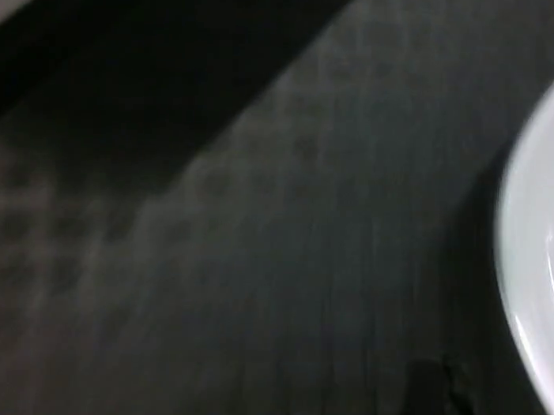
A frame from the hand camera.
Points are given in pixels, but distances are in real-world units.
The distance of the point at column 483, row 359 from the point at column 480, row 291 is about 18 mm.
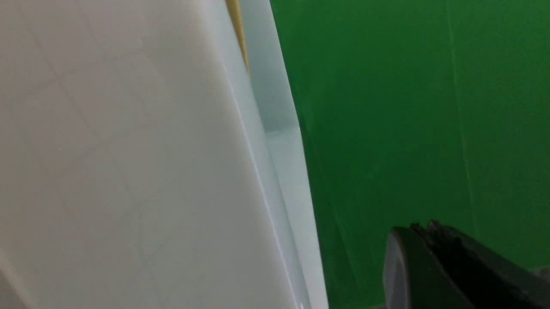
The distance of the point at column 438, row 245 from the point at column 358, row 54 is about 510 mm.
